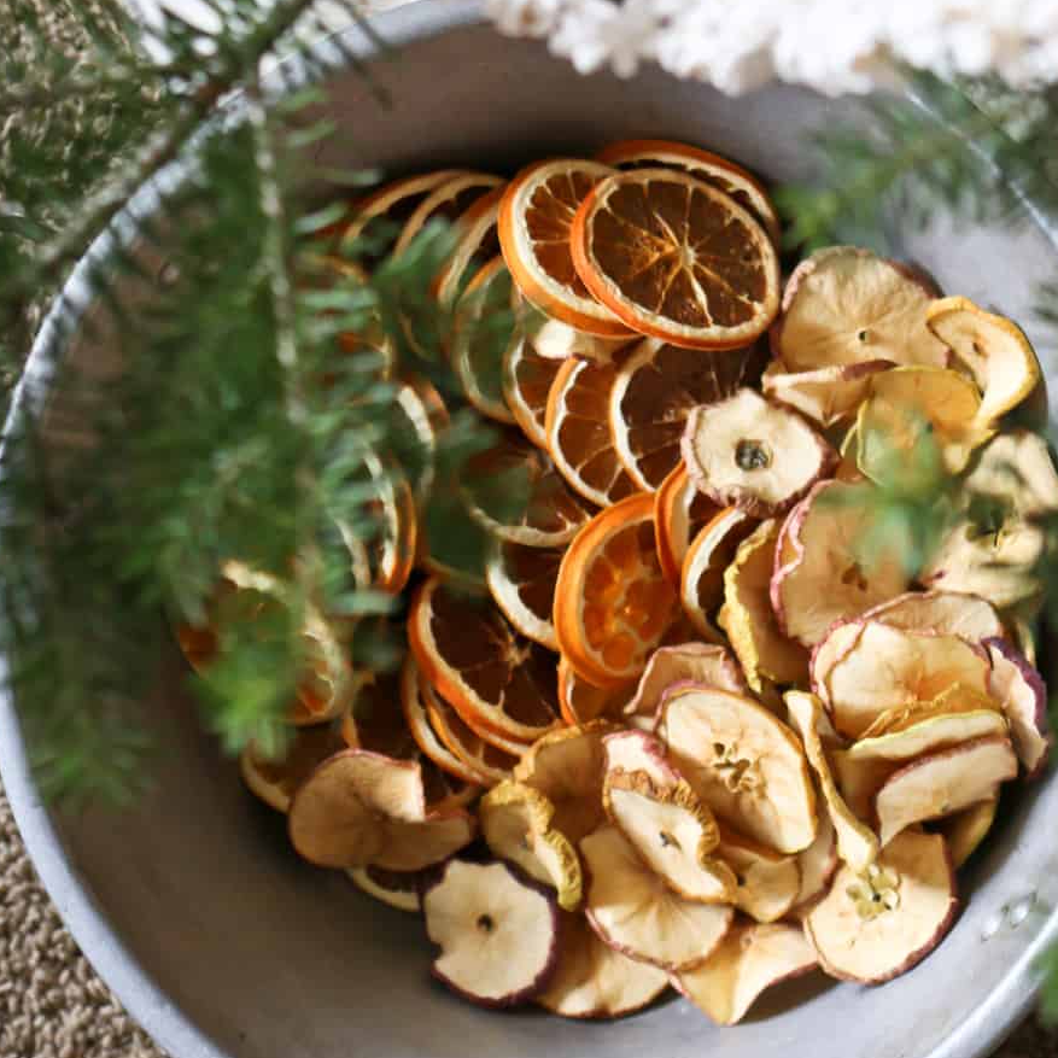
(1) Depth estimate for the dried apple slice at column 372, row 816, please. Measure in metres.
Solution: 0.890 metres
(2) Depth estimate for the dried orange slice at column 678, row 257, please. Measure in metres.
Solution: 0.886 metres
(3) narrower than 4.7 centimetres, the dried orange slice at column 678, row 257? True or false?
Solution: false
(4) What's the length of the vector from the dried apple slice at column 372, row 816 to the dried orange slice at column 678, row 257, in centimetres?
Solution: 21.9 centimetres
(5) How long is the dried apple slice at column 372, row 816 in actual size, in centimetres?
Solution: 6.3 centimetres
